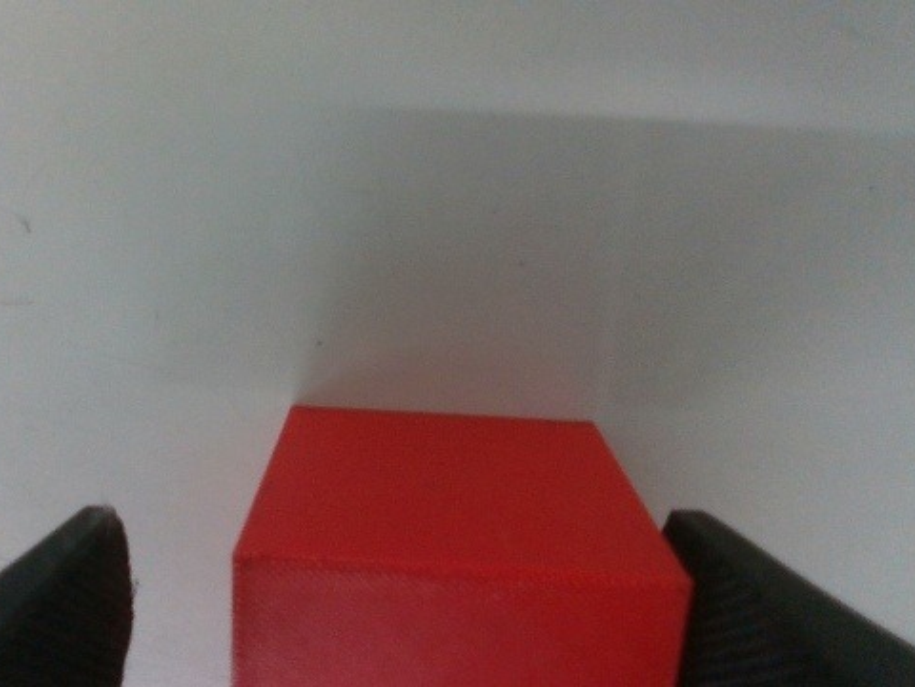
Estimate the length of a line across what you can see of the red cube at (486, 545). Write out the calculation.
True span ≈ 5.2 cm
Endpoints: (237, 545), (668, 545)
Span in the image = 668 - 237 = 431 px
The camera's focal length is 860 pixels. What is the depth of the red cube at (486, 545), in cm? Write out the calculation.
Depth = focal length · true span / span in the image = 860 · 5.2 / 431 = 10.4 cm
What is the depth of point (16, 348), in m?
0.148
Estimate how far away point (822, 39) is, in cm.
12.6
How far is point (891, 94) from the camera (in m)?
0.127
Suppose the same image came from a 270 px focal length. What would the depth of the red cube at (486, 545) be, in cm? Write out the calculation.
Depth = focal length · true span / span in the image = 270 · 5.2 / 431 = 3.3 cm
